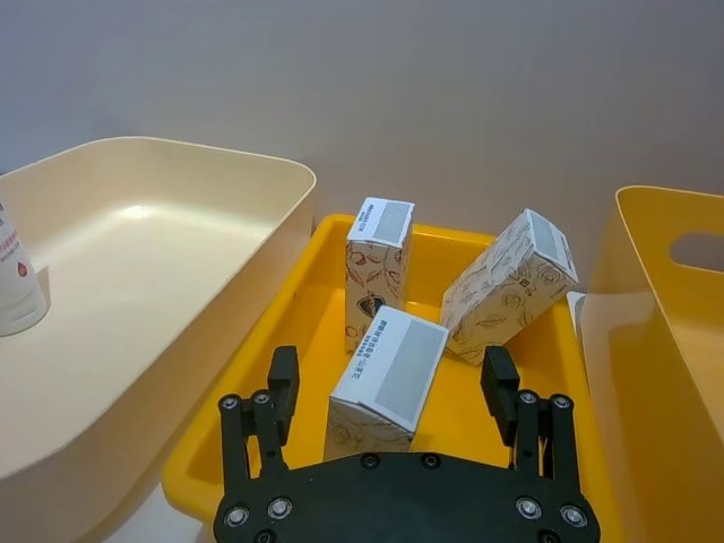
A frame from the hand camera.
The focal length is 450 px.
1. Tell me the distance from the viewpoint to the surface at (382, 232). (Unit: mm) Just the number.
274
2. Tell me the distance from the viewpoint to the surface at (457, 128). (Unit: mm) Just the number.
367
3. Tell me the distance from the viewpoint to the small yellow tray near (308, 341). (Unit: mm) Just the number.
324
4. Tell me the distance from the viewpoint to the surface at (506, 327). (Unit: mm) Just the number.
295
